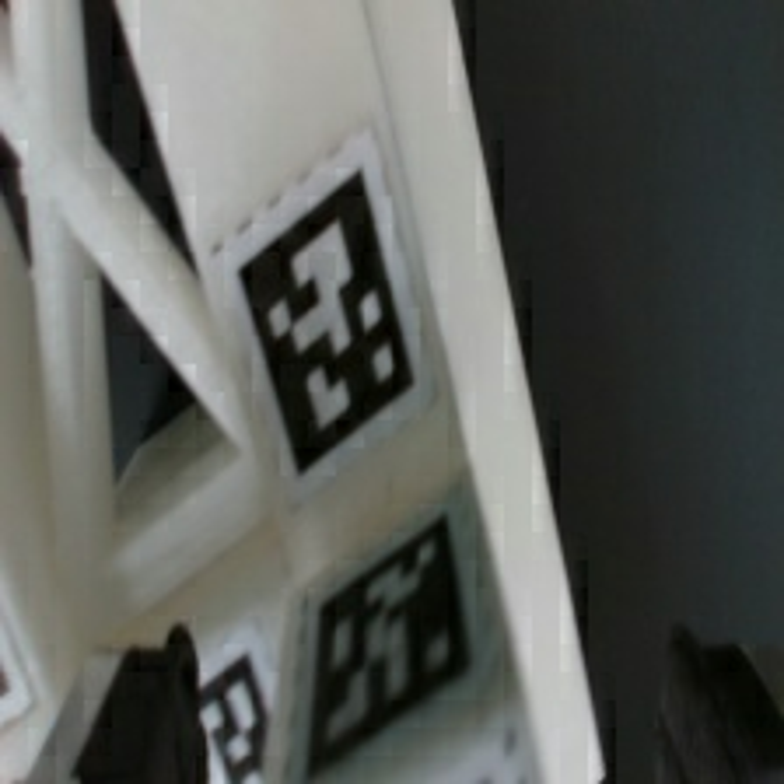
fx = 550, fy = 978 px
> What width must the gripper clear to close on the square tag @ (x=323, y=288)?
2.7 cm
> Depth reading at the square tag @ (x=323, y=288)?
8.6 cm
